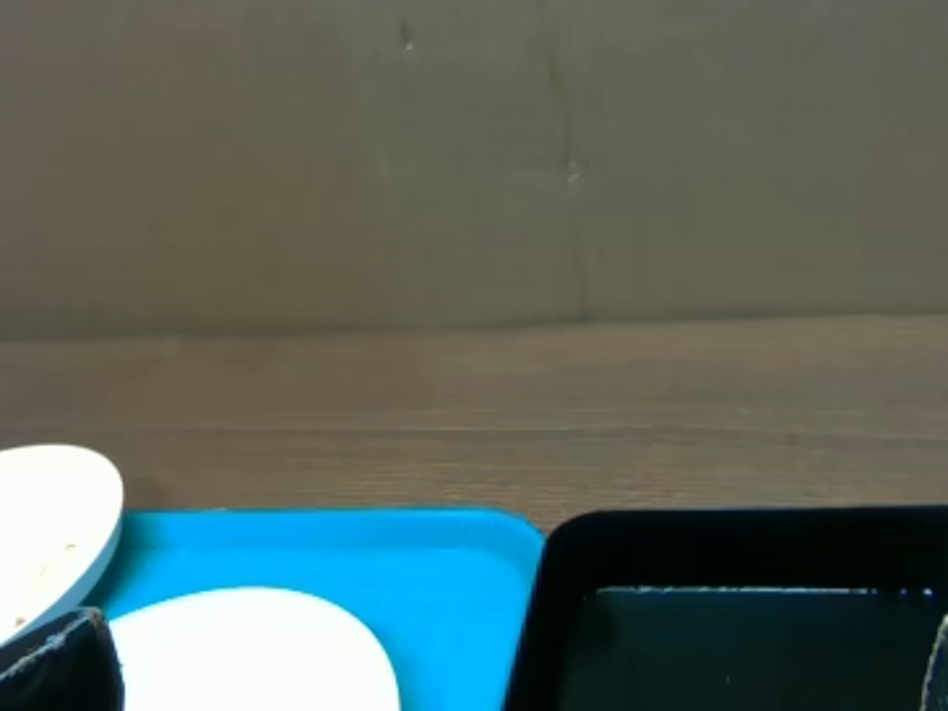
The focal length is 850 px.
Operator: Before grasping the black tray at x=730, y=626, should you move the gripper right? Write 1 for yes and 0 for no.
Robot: 1
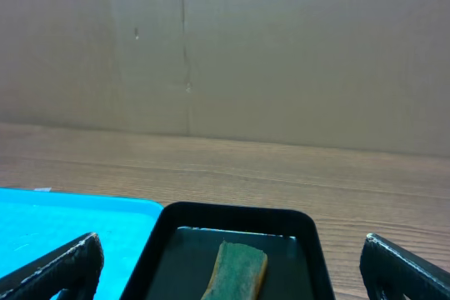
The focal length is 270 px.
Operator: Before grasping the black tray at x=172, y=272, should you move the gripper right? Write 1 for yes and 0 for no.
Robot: 0
